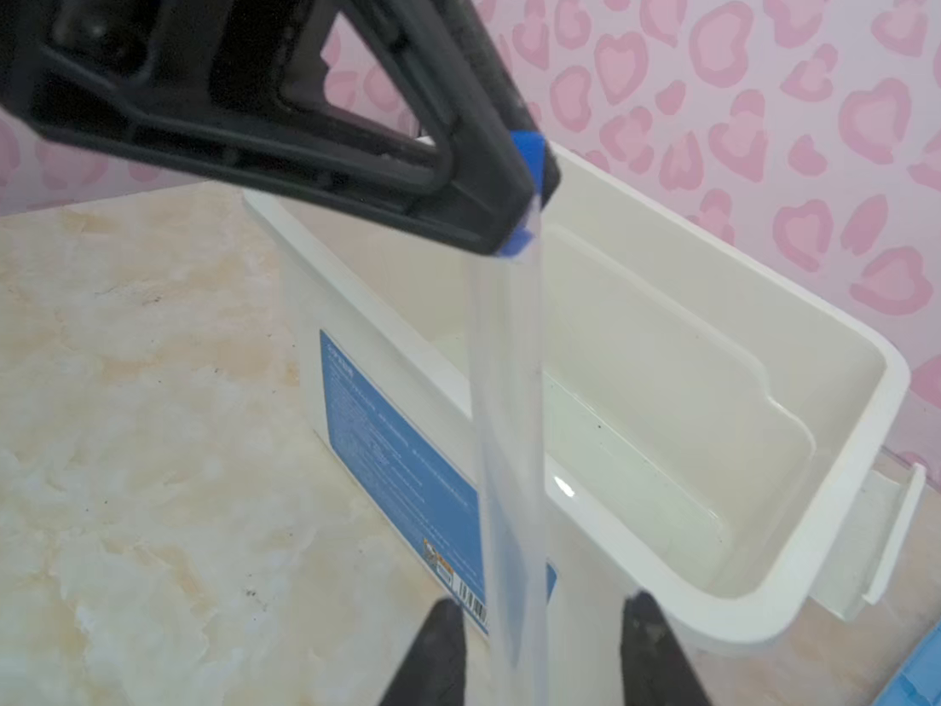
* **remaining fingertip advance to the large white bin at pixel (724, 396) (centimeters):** 26
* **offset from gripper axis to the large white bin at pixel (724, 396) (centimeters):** right 13, down 15
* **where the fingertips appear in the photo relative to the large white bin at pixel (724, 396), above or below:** below
